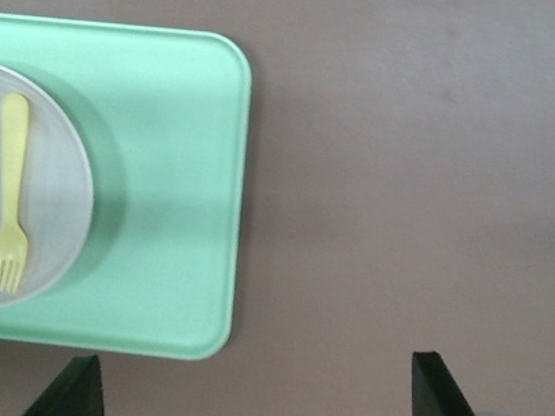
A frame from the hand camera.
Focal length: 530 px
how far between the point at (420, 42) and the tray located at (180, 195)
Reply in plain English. Straight-line distance, the point at (420, 42) to the tray located at (180, 195): 22.2 centimetres.
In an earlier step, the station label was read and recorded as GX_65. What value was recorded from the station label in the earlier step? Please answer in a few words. GX_65
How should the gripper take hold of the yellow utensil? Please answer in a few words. Gently, by its handle
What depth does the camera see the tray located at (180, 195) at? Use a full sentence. In camera coordinates, the tray located at (180, 195) has a depth of 42.7 centimetres.
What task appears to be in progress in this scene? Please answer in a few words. Arranging tableware on a tray
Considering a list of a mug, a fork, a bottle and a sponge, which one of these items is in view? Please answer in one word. Fork
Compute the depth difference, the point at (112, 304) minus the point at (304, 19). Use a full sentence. Along the viewing axis, the point at (112, 304) lies beyond the point at (304, 19) by 6.1 centimetres.
